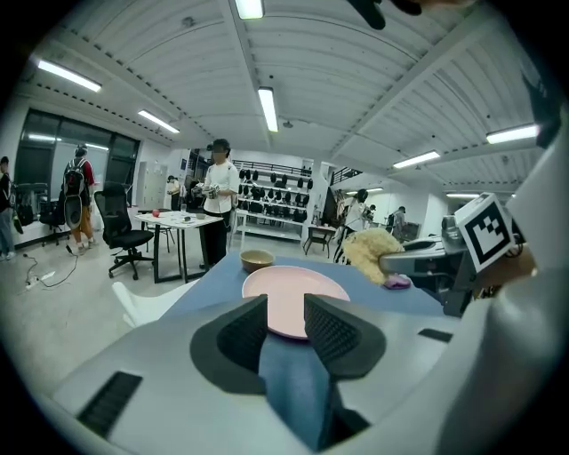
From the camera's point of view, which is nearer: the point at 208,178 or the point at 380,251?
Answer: The point at 380,251, it seems.
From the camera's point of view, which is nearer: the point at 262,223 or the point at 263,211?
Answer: The point at 263,211, it seems.
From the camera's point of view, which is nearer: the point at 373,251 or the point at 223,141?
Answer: The point at 373,251, it seems.
